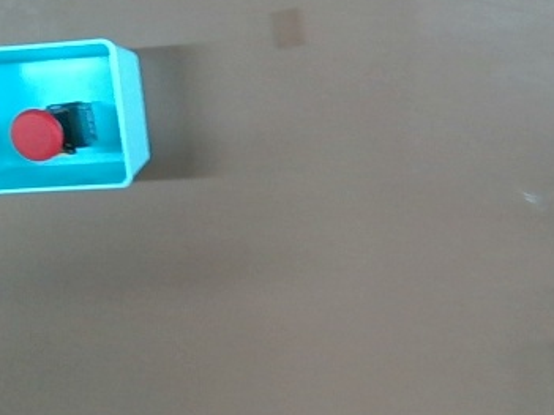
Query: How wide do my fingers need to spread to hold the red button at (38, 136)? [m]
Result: 0.037 metres
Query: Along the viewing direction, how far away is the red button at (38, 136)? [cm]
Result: 44.4 centimetres
